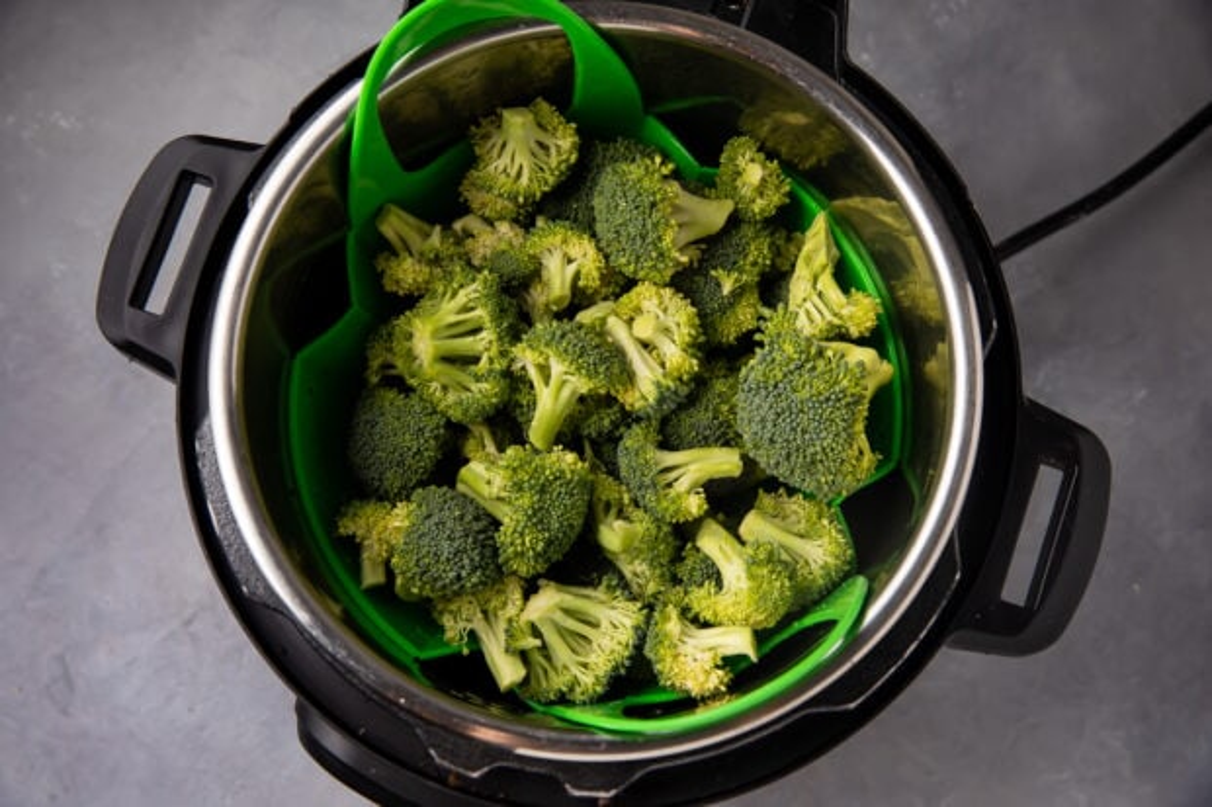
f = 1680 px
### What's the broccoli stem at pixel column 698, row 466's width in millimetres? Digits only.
12

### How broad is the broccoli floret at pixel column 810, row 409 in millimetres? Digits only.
51

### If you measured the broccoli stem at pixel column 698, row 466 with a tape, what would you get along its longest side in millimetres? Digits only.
28

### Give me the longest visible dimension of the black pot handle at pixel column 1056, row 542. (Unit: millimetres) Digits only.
79

